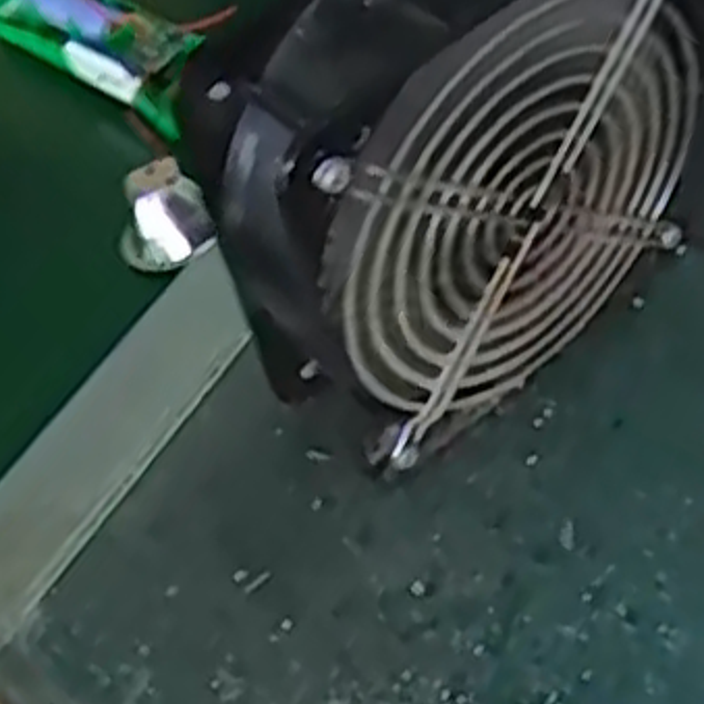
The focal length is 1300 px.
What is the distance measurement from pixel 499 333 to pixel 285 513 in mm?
86

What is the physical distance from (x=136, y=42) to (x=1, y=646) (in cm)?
22.9

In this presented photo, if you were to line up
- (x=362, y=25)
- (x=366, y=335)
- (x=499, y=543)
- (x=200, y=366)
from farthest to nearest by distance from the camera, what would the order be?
(x=200, y=366) > (x=499, y=543) > (x=366, y=335) > (x=362, y=25)

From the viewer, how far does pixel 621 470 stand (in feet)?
1.284

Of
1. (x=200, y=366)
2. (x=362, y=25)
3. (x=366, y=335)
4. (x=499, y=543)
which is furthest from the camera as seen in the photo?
(x=200, y=366)

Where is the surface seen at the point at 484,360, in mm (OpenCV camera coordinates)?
(40, 2, 390)

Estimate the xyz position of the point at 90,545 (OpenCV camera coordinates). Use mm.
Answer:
(-80, 59, 405)

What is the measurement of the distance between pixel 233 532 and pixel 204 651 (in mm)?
37

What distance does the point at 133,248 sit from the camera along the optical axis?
46.5 cm

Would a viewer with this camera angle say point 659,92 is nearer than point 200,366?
Yes

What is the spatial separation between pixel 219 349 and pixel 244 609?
9.1 centimetres

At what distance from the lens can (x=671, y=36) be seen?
13.39 inches

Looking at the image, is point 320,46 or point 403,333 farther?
point 403,333

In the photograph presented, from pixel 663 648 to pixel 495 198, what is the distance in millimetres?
133

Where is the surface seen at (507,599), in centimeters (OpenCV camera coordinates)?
(4.5, 7.1, 37.7)

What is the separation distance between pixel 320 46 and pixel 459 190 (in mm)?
50

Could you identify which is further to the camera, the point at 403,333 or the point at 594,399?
the point at 594,399

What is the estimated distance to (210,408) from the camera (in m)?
0.424

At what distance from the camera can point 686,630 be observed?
1.191ft

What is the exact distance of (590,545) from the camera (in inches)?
14.87

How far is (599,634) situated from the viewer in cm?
36.6

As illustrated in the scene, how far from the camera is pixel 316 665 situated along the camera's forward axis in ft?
1.228

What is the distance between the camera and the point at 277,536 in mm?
397
